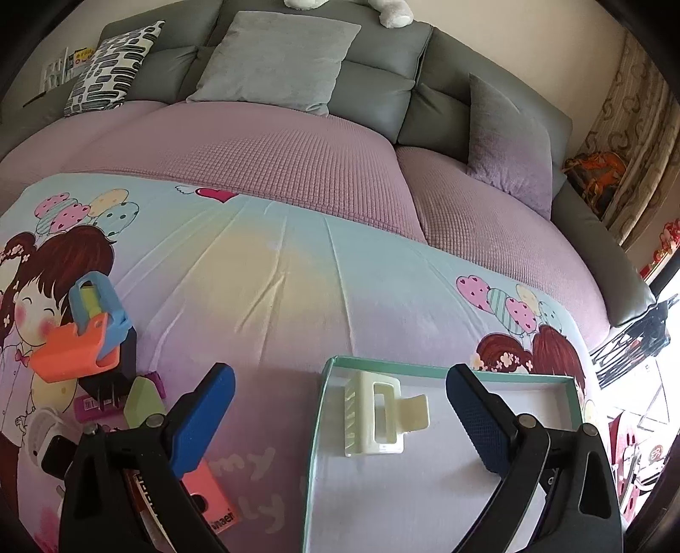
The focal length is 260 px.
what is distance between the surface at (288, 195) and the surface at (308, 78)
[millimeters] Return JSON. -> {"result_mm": 473}
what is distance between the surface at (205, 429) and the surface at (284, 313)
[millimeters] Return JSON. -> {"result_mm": 127}
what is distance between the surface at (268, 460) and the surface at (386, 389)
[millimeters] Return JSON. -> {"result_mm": 87}
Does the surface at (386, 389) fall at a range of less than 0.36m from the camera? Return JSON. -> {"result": true}
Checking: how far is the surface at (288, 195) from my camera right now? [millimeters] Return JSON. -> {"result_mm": 321}
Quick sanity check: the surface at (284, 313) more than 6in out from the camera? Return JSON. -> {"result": true}
